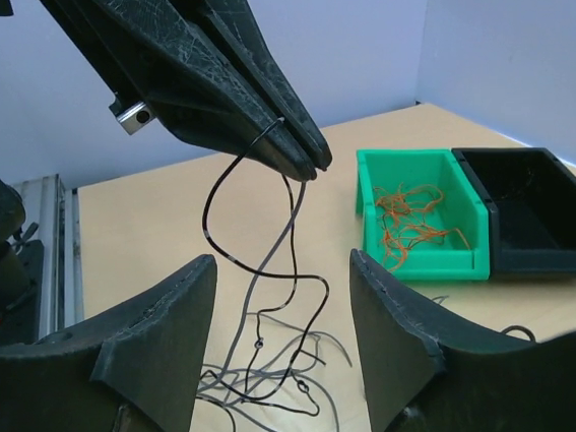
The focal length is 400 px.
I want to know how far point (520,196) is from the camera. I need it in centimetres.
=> 52.9 centimetres
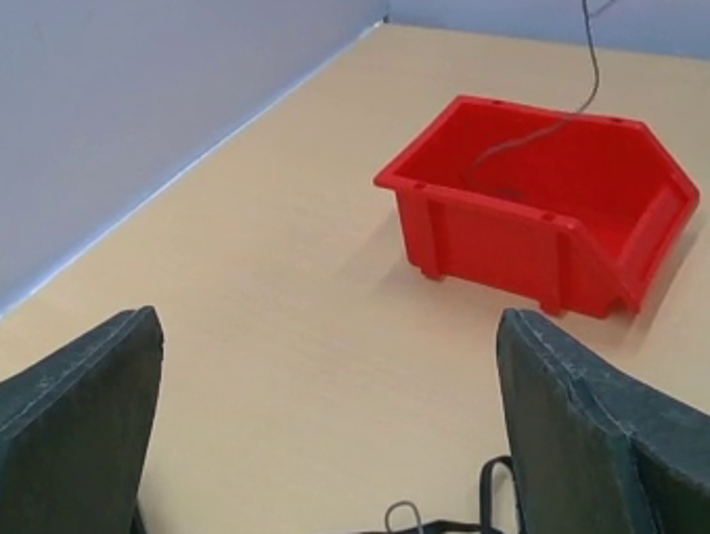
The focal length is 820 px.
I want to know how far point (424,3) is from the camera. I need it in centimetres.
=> 91.0 centimetres
